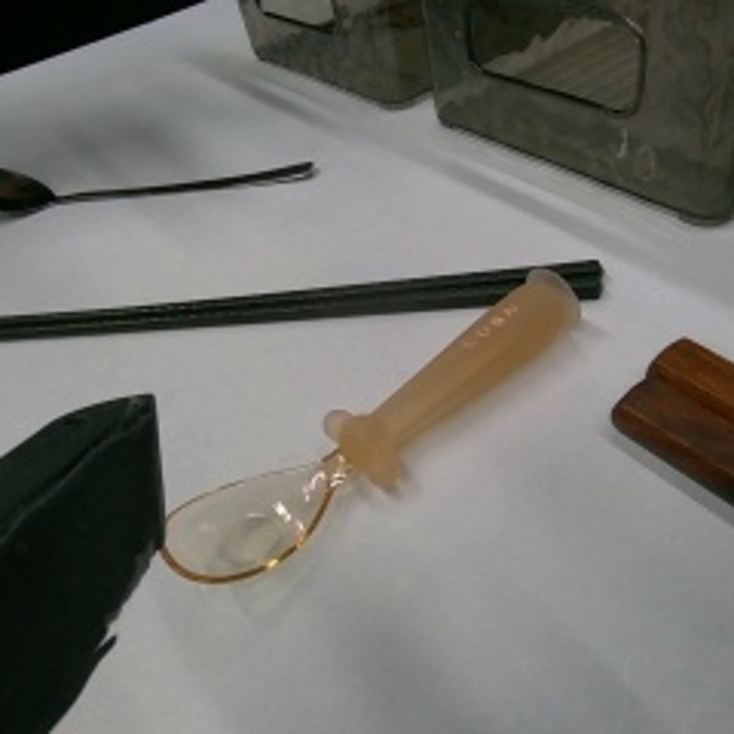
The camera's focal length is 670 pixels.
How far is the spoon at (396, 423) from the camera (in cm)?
17.9
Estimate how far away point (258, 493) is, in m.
0.177
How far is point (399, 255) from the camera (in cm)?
24.1
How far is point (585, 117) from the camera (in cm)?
23.7
